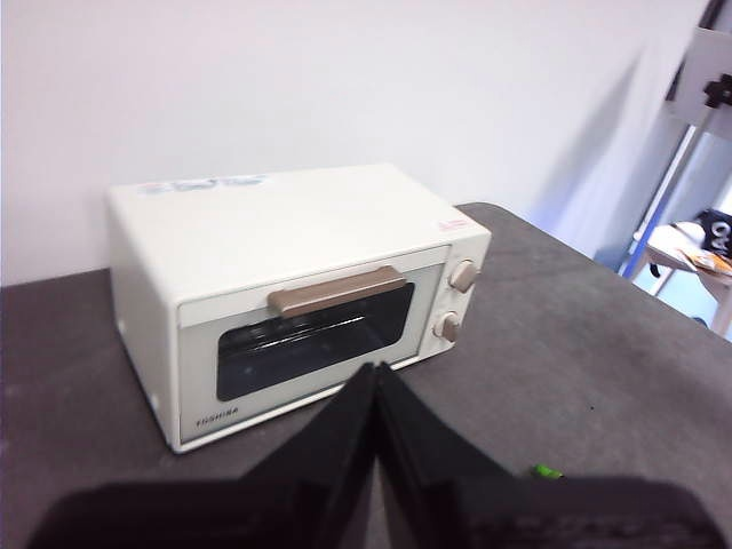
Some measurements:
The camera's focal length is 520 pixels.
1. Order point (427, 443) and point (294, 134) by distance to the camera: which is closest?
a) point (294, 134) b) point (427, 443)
b
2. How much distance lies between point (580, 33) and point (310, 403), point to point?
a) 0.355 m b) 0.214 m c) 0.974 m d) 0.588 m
c
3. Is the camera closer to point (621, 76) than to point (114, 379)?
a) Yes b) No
b
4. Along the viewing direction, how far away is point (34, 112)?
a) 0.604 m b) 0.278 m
a
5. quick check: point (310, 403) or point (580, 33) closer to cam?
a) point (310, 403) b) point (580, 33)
a
